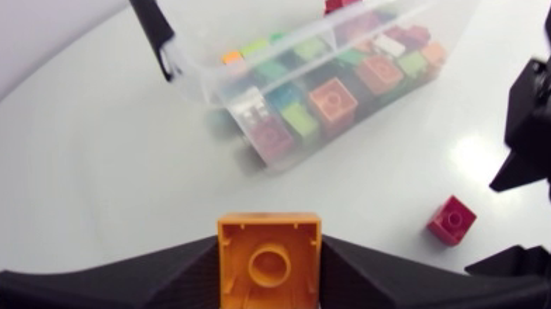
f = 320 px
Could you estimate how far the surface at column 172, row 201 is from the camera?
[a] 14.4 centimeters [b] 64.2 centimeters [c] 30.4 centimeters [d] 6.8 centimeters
[c]
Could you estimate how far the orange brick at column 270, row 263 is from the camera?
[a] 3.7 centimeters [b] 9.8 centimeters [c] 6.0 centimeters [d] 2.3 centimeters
[b]
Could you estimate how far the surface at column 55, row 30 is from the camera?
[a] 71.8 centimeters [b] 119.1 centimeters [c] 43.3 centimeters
[c]
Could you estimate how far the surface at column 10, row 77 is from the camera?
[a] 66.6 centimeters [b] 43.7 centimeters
[b]
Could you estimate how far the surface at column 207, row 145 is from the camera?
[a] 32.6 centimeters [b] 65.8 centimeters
[a]
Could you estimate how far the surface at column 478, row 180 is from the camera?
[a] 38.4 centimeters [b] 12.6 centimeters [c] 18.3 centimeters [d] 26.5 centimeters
[d]
